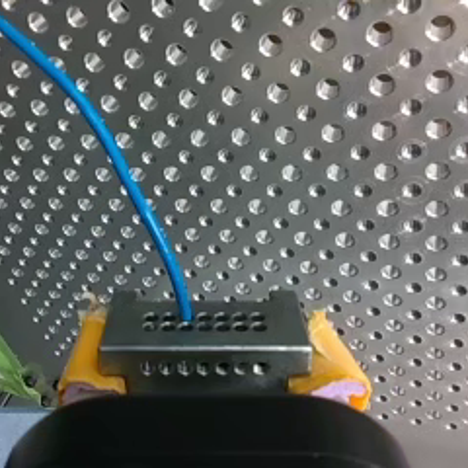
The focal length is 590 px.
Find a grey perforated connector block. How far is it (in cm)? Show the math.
Location: (234, 351)
Edge pixels: (102, 344), (308, 341)
Apparent size = sqrt((308 - 102)**2 + (344 - 341)**2) = 206 px
True size ~ 4.3 cm
Distance = focal length * true size / apparent size = 590 * 4.3 / 206 = 12.3 cm
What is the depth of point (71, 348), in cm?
44.5
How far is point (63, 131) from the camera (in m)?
0.294
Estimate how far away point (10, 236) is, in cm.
37.1
